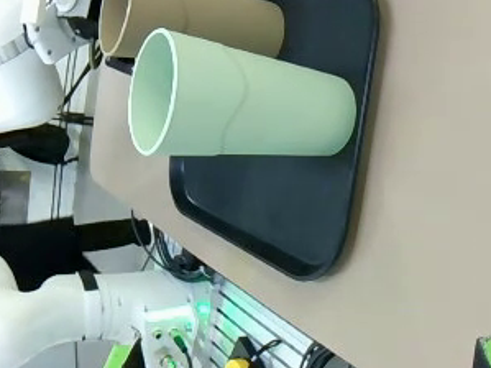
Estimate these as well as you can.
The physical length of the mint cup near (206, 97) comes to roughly 170 mm.
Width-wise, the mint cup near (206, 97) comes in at 72 mm.
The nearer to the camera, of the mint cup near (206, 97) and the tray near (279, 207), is the mint cup.
